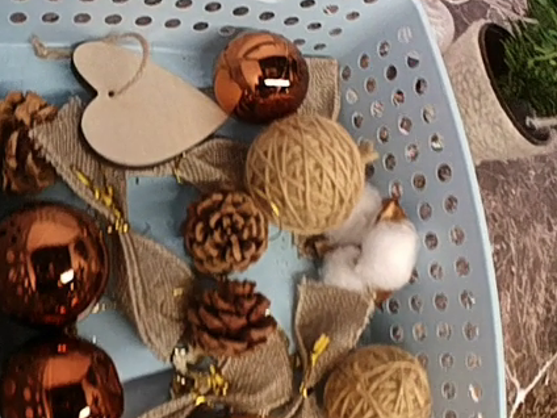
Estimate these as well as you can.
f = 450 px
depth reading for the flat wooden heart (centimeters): 18.3
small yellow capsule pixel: no small yellow capsule in view
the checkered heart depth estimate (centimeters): not in frame
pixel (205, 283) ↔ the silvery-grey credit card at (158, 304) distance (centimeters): not in frame
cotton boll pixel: (373, 254)
